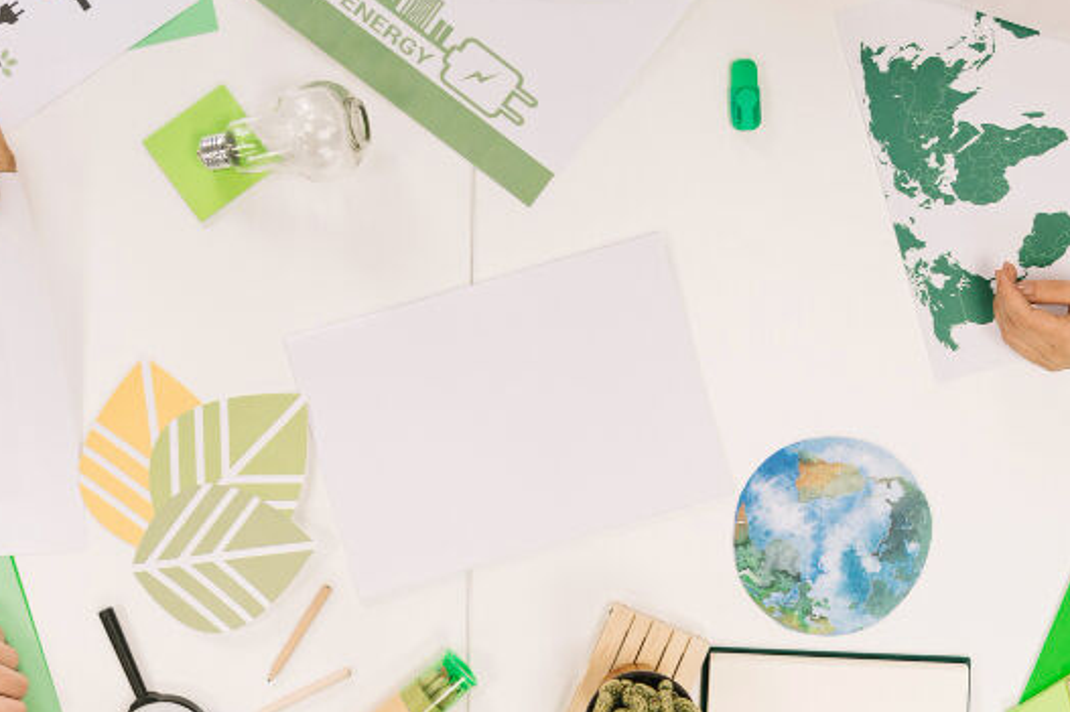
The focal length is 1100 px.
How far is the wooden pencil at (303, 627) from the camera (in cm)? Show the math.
Edges: (330, 584), (266, 681)
Physical size across the view ~ 11.4 cm
Size in pixels = sqrt((330 - 266)**2 + (681 - 584)**2) = 116 px
Distance from the camera = focal length * physical size / size in pixels = 1100 * 11.4 / 116 = 108.1 cm
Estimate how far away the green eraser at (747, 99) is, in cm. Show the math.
Edges: (742, 58), (746, 131)
Physical size across the view ~ 7.3 cm
Size in pixels = sqrt((746 - 742)**2 + (131 - 58)**2) = 73 px
Distance from the camera = focal length * physical size / size in pixels = 1100 * 7.3 / 73 = 110.0 cm
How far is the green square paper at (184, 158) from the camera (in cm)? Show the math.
Edges: (180, 111), (243, 194)
Physical size across the view ~ 10.3 cm
Size in pixels = sqrt((243 - 180)**2 + (194 - 111)**2) = 104 px
Distance from the camera = focal length * physical size / size in pixels = 1100 * 10.3 / 104 = 108.9 cm
